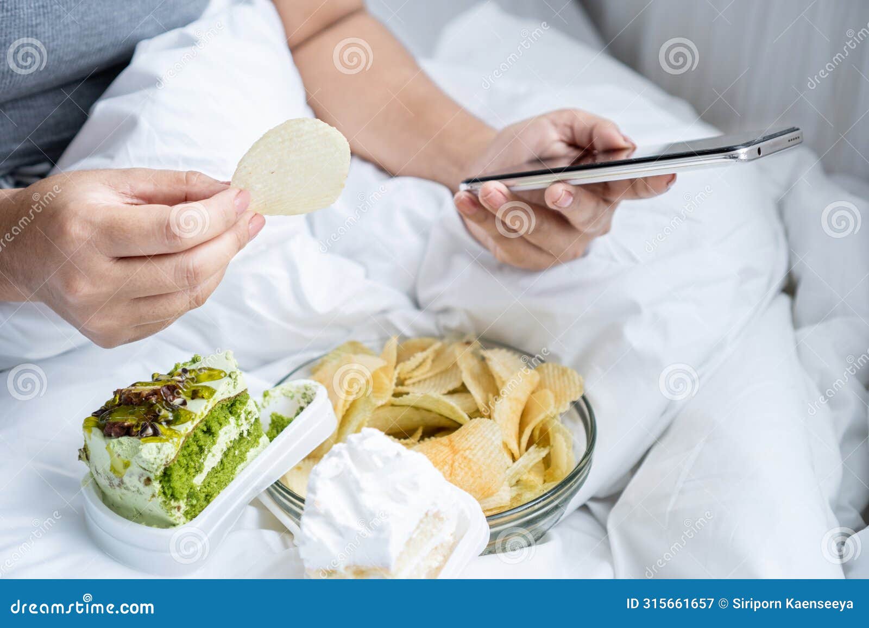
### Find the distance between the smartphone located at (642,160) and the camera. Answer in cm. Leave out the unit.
47.4

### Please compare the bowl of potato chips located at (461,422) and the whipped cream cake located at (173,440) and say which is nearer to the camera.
whipped cream cake

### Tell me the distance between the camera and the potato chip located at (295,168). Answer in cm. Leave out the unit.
48.3

